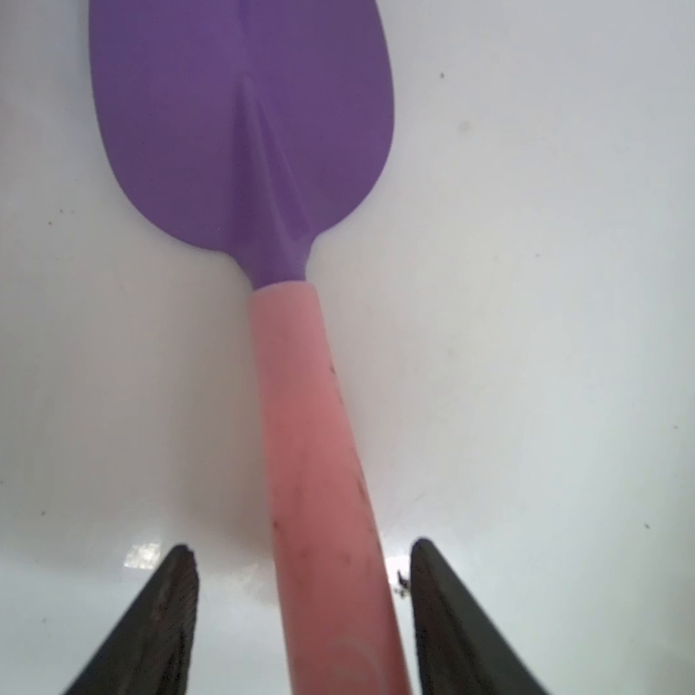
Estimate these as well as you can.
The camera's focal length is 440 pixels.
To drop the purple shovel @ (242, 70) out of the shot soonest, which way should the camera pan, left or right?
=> right
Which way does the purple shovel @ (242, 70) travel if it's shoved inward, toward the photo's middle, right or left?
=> right
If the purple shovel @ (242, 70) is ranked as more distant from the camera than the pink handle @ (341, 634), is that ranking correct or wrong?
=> correct
